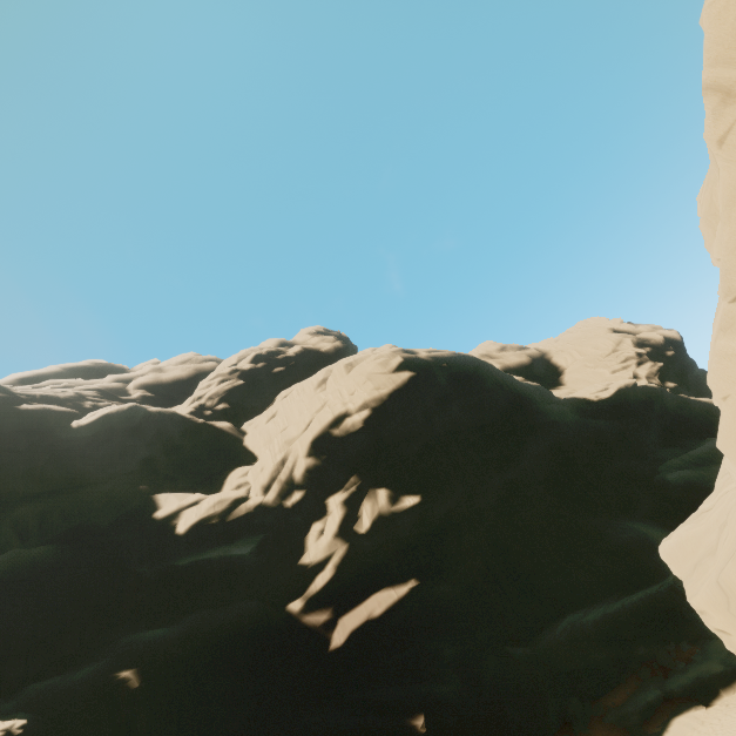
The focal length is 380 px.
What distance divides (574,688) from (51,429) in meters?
59.7

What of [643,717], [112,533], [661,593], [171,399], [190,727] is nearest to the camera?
[190,727]

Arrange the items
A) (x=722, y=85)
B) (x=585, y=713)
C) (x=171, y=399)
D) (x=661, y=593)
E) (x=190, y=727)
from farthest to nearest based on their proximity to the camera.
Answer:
(x=171, y=399)
(x=661, y=593)
(x=585, y=713)
(x=190, y=727)
(x=722, y=85)

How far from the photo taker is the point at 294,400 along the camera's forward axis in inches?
1869

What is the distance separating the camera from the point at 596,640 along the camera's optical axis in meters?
29.2

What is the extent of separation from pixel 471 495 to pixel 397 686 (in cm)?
1533

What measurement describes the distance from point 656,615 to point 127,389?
78581mm

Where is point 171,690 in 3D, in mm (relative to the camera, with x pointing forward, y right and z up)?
(21436, -11185, -18449)

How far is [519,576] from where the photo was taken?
2956 cm

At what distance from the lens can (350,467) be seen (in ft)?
113

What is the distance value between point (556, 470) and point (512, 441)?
6179 mm

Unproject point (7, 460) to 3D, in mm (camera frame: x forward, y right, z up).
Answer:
(40715, -38984, -10062)

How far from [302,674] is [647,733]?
21014 mm

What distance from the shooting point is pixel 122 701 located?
66.9 ft

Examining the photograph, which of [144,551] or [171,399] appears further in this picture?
[171,399]

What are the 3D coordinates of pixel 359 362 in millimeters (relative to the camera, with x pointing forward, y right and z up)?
(45941, -981, 690)

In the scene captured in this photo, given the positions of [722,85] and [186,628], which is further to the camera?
[186,628]

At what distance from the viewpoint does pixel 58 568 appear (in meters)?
29.0

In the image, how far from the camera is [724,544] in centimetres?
1181

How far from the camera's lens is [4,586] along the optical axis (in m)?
27.2

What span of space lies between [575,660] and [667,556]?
53.4ft

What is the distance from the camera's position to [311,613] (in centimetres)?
2661

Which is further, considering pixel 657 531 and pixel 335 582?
pixel 657 531
